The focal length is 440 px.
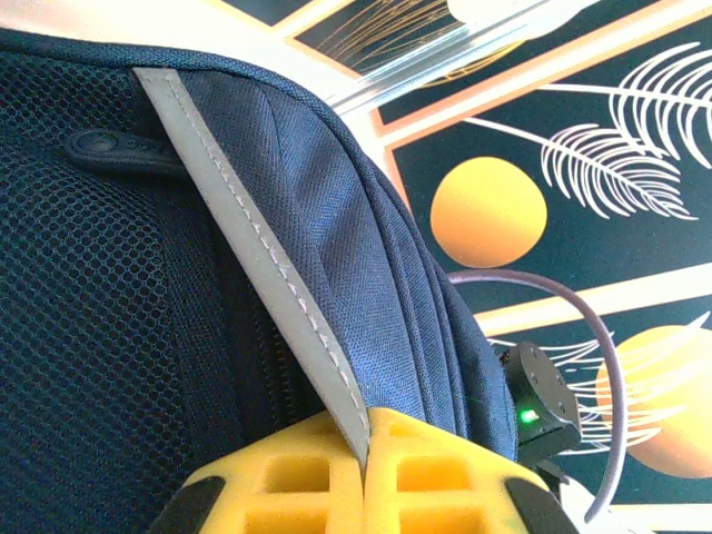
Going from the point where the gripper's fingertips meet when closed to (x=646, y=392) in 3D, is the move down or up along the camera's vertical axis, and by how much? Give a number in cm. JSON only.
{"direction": "down", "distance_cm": 14.9}

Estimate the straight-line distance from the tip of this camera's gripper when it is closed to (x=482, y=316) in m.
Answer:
0.682

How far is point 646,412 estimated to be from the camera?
25.88 inches

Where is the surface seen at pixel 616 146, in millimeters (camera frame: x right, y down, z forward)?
(371, -174, 616)

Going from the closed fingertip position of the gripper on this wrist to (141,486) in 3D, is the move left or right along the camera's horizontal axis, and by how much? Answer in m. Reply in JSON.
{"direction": "left", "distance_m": 0.043}

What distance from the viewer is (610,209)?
63.3cm

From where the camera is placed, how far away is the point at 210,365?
0.305 ft

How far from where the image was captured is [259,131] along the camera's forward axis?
100mm

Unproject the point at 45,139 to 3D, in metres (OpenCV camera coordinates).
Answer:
(-0.070, -0.030, 0.099)

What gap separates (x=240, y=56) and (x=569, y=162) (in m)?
0.479

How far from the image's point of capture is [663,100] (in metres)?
0.584

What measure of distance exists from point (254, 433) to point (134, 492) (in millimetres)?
25

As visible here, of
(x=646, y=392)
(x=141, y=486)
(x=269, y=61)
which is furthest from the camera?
(x=646, y=392)

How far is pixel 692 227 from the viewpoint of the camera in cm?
59.4

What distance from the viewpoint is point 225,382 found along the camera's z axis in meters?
0.093

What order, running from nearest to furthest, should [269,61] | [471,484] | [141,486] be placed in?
[471,484]
[141,486]
[269,61]

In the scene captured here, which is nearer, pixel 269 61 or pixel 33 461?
pixel 33 461

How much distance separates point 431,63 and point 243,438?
70.7 cm

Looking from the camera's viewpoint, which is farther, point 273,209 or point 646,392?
point 646,392

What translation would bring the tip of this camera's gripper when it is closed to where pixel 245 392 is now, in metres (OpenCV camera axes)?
(-0.024, -0.008, -0.002)

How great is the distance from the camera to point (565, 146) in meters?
0.644

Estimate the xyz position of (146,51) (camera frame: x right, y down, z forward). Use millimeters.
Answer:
(-48, -50, 101)

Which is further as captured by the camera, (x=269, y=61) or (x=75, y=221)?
(x=269, y=61)

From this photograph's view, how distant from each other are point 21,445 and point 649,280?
2.400 feet

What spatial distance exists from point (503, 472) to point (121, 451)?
71 millimetres

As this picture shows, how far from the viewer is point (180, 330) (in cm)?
9.3

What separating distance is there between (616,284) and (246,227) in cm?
69.7
